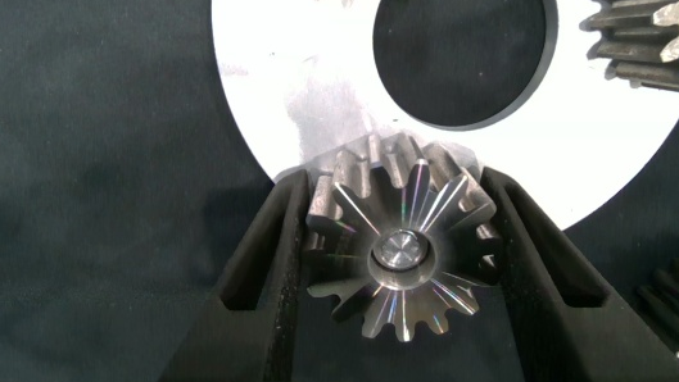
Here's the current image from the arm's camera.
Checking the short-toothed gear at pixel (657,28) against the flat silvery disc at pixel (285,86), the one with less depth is the short-toothed gear.
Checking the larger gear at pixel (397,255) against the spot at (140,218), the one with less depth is the larger gear at pixel (397,255).
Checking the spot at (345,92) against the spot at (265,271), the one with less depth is the spot at (265,271).
